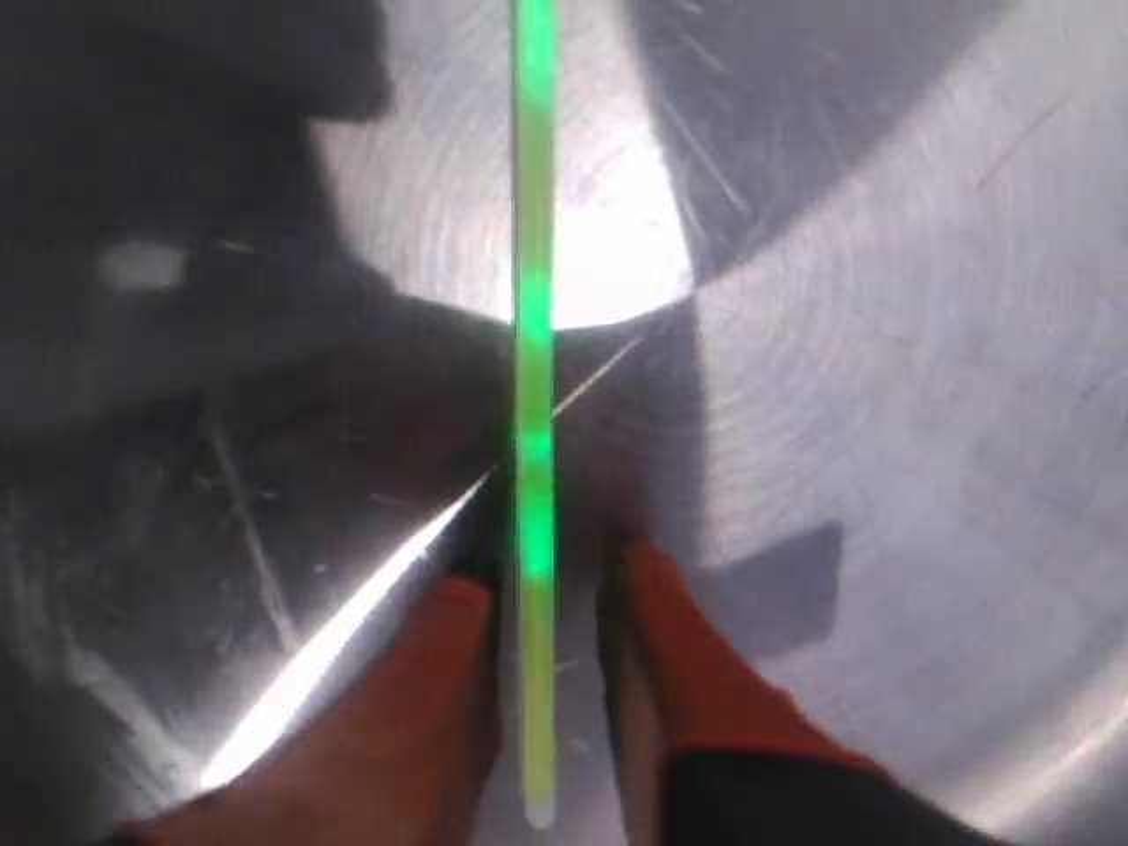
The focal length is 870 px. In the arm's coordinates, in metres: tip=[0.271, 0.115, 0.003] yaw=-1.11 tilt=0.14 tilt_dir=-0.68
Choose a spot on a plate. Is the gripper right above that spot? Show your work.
Plate: at (882, 351)
Where the gripper would land: (555, 610)
Offset right in the image ≈ 0.045 m
Offset up in the image ≈ 0.037 m
Image right, in the arm's axes = (cos(yaw), sin(yaw)) = (cos(-1.11), sin(-1.11)) = (0.445, -0.896)
Image up, in the arm's axes = (-sin(yaw), cos(yaw)) = (0.896, 0.445)
Move = offset right × image right + offset up × image up = 0.045 × (0.445, -0.896) + 0.037 × (0.896, 0.445) = (0.053, -0.024) m
Goal = tip + move = (0.271, 0.115) + (0.053, -0.024) = (0.324, 0.091) m
Distance to move = √(0.053² + (-0.024)²) = 0.058 m
Lined up (within 0.02 m)? 0.058 ≥ 0.02, so no
